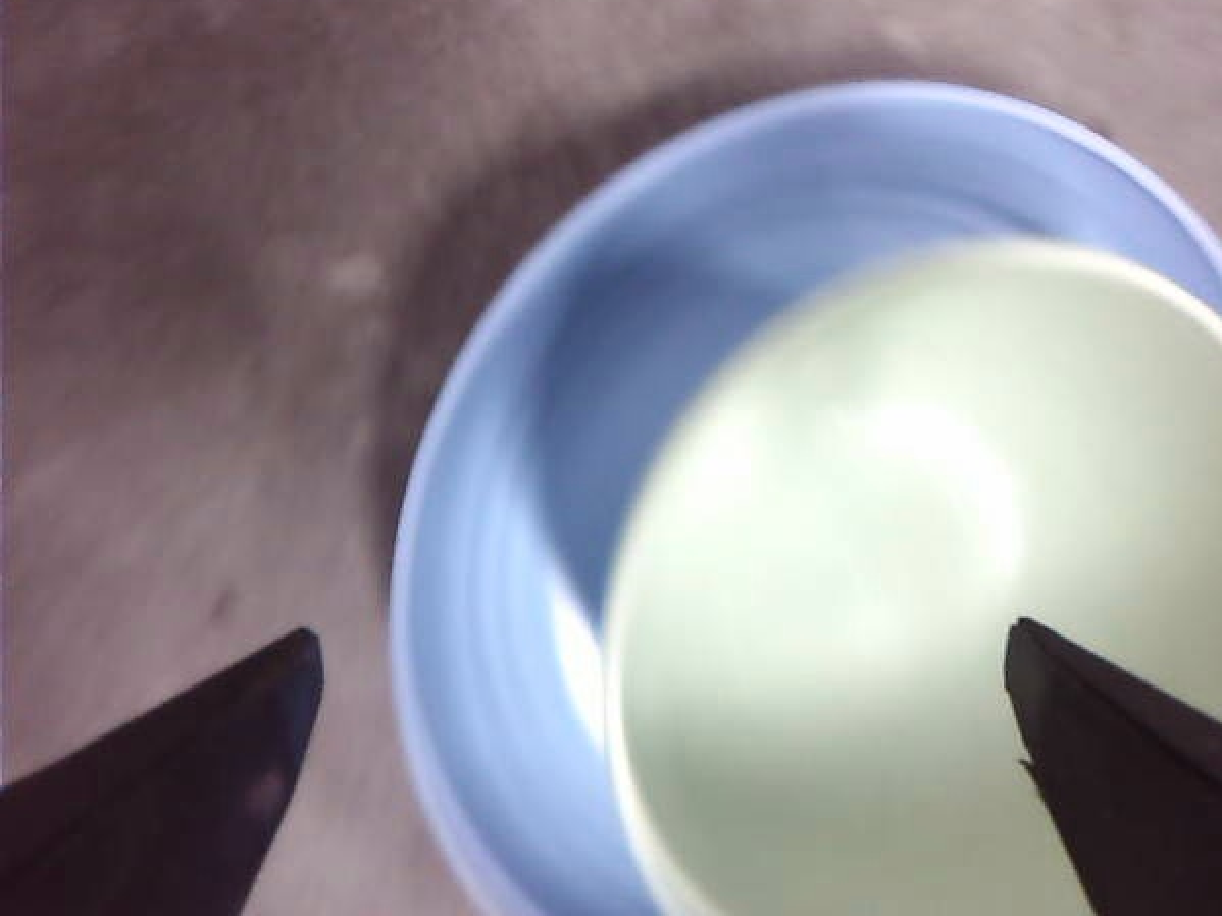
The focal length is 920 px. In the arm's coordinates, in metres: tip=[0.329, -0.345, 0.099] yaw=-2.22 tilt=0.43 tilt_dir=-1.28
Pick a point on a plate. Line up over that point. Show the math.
Plate: at (511, 547)
Spot straight below the gripper: (630, 607)
Gap right in the image ≈ -0.016 m
Gap up in the image ≈ 0.006 m
Image right, in the arm's axes = (cos(yaw), sin(yaw)) = (cos(-2.22), sin(-2.22)) = (-0.605, -0.797)
Image up, in the arm's axes = (-sin(yaw), cos(yaw)) = (0.797, -0.605)
Move = gap right · image right + gap up · image up = -0.016 · (-0.605, -0.797) + 0.006 · (0.797, -0.605) = (0.014, 0.009) m
Goal = tip + move = (0.329, -0.345) + (0.014, 0.009) = (0.343, -0.336) m
Length of the move = √(0.014² + 0.009²) = 0.017 m
Lined up before the move (within 0.02 m)? 0.017 < 0.02, so yes
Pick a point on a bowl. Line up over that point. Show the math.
Bowl: at (937, 590)
Spot straight below the gripper: (630, 607)
Gap right in the image ≈ 0.081 m
Gap up in the image ≈ -0.009 m
Image right, in the arm's axes = (cos(yaw), sin(yaw)) = (cos(-2.22), sin(-2.22)) = (-0.605, -0.797)
Image up, in the arm's axes = (-sin(yaw), cos(yaw)) = (0.797, -0.605)
Move = gap right · image right + gap up · image up = 0.081 · (-0.605, -0.797) + (-0.009) · (0.797, -0.605) = (-0.056, -0.059) m
Goal = tip + move = (0.329, -0.345) + (-0.056, -0.059) = (0.273, -0.404) m
Length of the move = √((-0.056)² + (-0.059)²) = 0.081 m
Lined up before the move (within 0.02 m)? 0.081 ≥ 0.02, so no
